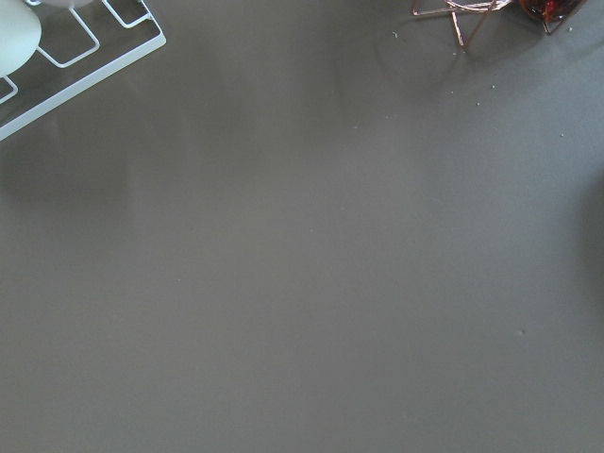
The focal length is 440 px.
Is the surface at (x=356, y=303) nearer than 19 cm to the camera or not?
nope
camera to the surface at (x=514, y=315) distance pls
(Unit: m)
Close to 0.382 m.
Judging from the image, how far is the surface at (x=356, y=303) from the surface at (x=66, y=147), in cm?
The distance is about 30.0 cm.
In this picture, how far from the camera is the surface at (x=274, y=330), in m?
0.377 m from the camera.
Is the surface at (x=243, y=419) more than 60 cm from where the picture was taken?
nope
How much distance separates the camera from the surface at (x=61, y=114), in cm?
41.0 cm.
